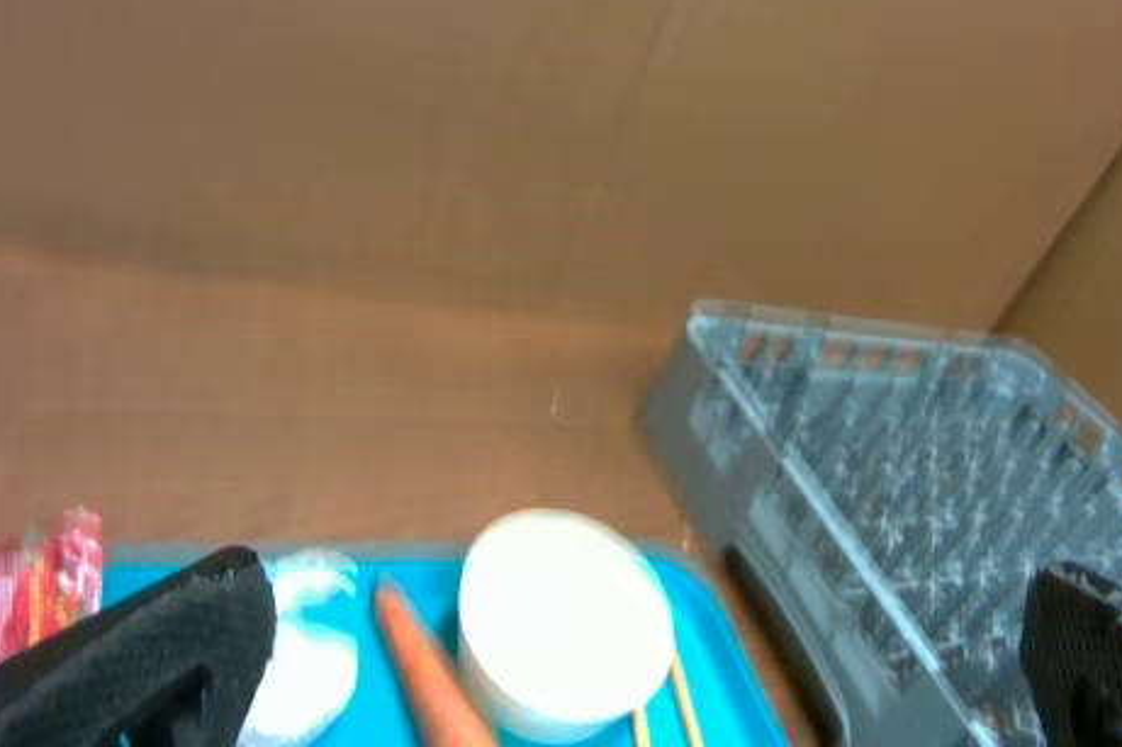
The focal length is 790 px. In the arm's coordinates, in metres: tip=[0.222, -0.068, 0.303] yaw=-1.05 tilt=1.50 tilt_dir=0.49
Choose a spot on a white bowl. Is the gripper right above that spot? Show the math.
White bowl: at (563, 604)
Going straight down, the gripper lands: below the picture
Error right in the picture ≈ 0.077 m
Error up in the picture ≈ 0.234 m
Picture right, in the arm's axes = (cos(yaw), sin(yaw)) = (cos(-1.05), sin(-1.05)) = (0.498, -0.867)
Picture up, in the arm's axes = (-sin(yaw), cos(yaw)) = (0.867, 0.498)
Move = error right × picture right + error up × picture up = 0.077 × (0.498, -0.867) + 0.234 × (0.867, 0.498) = (0.241, 0.050) m
Target = tip + move = (0.222, -0.068) + (0.241, 0.050) = (0.463, -0.018) m
Length of the move = √(0.241² + 0.050²) = 0.246 m
Lined up (within 0.02 m)? 0.246 ≥ 0.02, so no
